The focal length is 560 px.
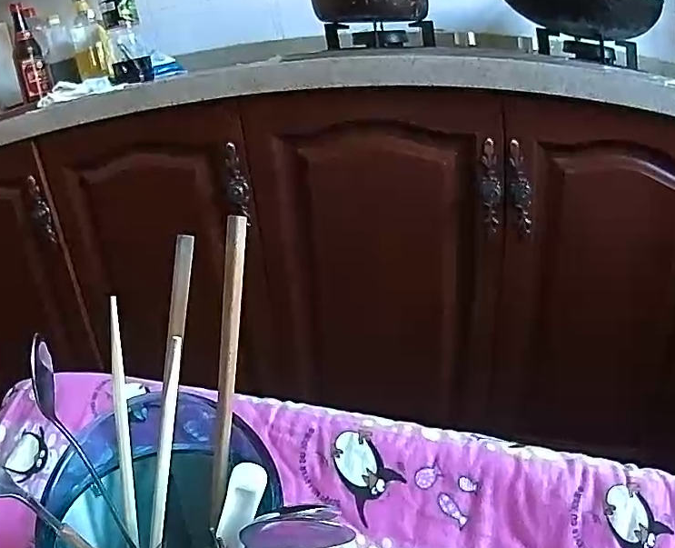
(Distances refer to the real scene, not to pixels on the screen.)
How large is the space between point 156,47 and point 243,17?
0.791ft

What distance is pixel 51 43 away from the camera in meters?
1.130

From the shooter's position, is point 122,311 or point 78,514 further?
point 122,311

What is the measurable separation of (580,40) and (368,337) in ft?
2.366

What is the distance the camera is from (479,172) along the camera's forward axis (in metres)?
0.822

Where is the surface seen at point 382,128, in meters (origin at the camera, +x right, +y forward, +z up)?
(0.074, 0.825, 0.220)

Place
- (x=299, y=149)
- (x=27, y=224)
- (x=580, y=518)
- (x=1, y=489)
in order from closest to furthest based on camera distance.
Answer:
1. (x=1, y=489)
2. (x=580, y=518)
3. (x=299, y=149)
4. (x=27, y=224)

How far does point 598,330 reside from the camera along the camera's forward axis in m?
0.878

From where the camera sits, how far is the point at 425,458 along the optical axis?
34.9 cm

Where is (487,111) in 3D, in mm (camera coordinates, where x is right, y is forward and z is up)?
(225, 783, 245)

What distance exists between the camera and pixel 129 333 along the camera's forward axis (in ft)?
3.495

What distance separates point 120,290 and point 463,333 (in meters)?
0.635

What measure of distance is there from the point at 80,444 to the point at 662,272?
877 mm

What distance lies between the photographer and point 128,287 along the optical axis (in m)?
1.017

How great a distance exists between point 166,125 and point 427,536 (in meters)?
0.755

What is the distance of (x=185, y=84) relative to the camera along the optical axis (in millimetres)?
825

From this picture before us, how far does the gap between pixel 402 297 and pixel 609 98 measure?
18.66 inches

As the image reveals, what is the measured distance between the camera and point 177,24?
4.349 ft

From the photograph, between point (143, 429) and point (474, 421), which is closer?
point (143, 429)

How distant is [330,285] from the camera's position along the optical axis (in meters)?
0.947

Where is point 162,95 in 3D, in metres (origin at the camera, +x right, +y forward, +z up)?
(-0.256, 0.838, 0.296)

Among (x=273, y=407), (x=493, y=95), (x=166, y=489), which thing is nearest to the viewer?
(x=166, y=489)

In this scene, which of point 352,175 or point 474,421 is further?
point 474,421
